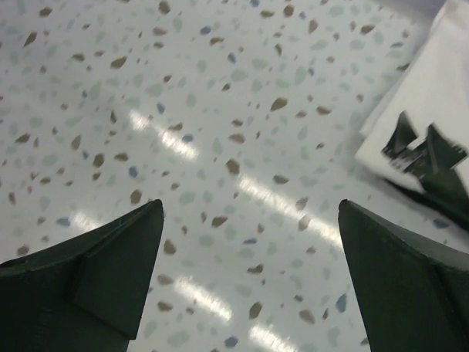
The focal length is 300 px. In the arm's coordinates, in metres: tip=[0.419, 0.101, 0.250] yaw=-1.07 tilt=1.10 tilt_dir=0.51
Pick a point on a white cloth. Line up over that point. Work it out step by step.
White cloth: pixel (444, 91)
Where the gripper would land: (254, 228)
Error right in the image ≈ 0.209 m
Error up in the image ≈ 0.142 m
Image right, in the arm's axes = (cos(yaw), sin(yaw)) = (cos(-1.07), sin(-1.07)) = (0.480, -0.877)
Image up, in the arm's axes = (-sin(yaw), cos(yaw)) = (0.877, 0.480)
Move = error right · image right + error up · image up = 0.209 · (0.480, -0.877) + 0.142 · (0.877, 0.480) = (0.225, -0.115) m
Target = tip + move = (0.419, 0.101) + (0.225, -0.115) = (0.644, -0.014) m
Length of the move = √(0.225² + (-0.115)²) = 0.253 m
Already lined up (within 0.02 m)? 0.253 ≥ 0.02, so no
